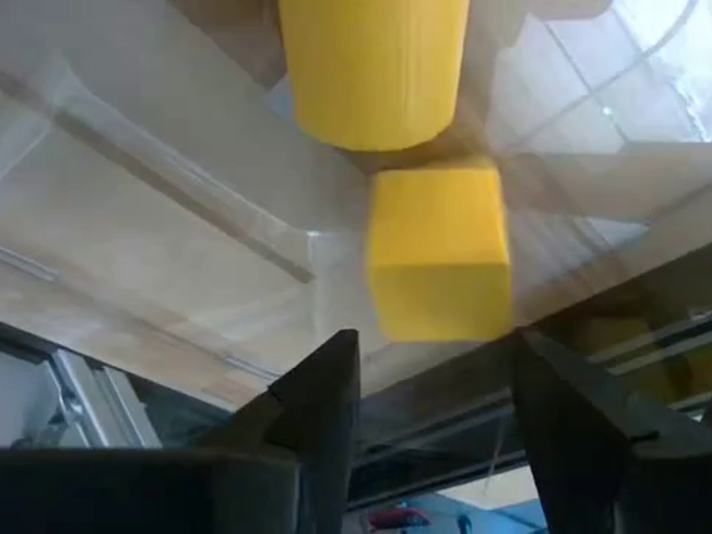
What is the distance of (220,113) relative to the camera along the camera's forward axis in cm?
11.8

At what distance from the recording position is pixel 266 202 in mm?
138

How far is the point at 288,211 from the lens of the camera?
0.462ft

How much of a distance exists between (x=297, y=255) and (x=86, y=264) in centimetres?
6.7

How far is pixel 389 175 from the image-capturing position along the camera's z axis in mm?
121

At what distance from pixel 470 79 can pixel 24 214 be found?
13.0 centimetres

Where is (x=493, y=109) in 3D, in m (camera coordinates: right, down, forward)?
(0.033, -0.038, 0.115)

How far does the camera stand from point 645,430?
60 mm

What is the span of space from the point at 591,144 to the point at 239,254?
10.6cm

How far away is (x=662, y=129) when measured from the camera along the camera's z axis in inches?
4.59

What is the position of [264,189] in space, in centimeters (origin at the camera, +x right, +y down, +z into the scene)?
(-2.5, -2.2, 13.5)

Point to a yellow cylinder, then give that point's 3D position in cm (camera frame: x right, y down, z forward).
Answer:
(371,67), at (0.3, -3.2, 7.8)

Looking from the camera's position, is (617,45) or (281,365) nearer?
(617,45)

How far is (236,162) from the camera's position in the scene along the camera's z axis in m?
0.129

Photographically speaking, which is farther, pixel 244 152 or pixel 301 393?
pixel 244 152

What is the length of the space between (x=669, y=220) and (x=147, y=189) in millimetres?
152

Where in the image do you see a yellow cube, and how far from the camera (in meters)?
(439, 254), 0.101 meters

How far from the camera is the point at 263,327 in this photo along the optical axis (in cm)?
18.0

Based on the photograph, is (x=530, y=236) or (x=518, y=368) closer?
(x=518, y=368)
